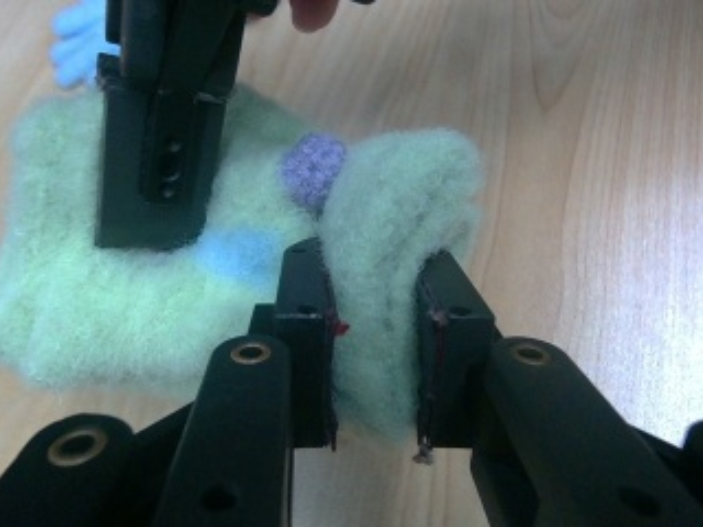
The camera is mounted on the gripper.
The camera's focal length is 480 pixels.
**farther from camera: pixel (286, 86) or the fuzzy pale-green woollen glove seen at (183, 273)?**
pixel (286, 86)

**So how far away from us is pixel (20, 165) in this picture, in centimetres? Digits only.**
8.7

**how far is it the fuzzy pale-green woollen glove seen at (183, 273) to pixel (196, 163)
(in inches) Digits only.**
0.9

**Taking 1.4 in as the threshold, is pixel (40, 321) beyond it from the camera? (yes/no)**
Yes

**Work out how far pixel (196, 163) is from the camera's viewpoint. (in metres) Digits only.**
0.088

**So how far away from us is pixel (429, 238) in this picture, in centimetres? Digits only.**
8.9

